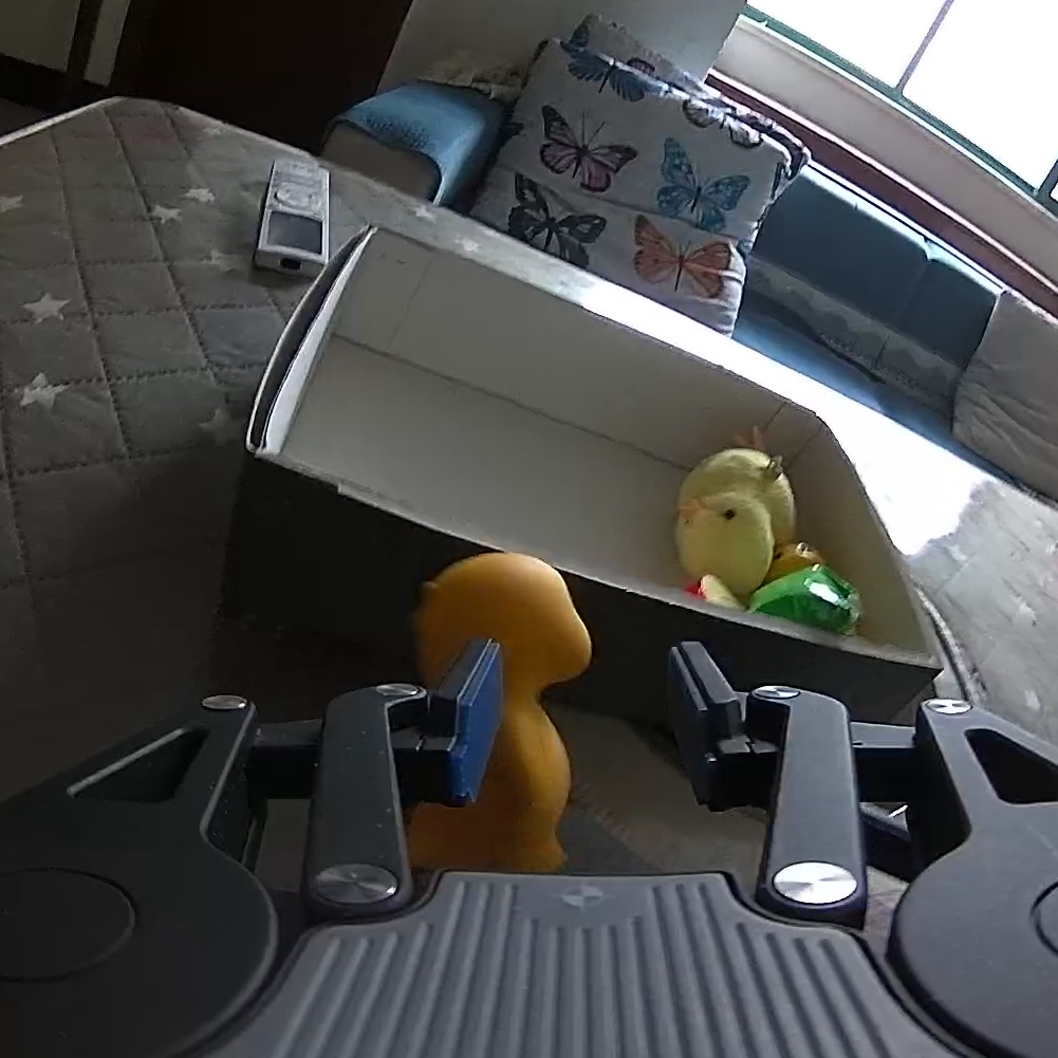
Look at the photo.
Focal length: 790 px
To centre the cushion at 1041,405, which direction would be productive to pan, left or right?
right
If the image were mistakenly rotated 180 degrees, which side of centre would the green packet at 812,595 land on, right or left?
left
